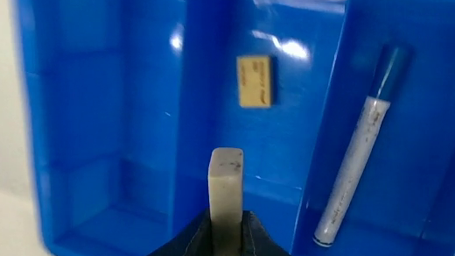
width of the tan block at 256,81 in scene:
23 millimeters
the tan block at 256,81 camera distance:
222 millimeters
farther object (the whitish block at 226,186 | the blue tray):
the blue tray
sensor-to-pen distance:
214 millimeters
